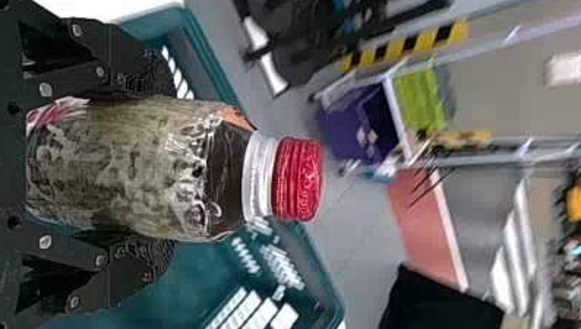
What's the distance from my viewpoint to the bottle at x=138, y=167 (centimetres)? 14
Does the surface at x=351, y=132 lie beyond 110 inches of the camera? nope
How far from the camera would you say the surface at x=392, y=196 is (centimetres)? 252
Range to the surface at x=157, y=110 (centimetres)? 15
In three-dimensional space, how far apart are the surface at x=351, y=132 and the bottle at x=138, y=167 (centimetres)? 174
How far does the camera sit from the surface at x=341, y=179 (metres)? 2.13
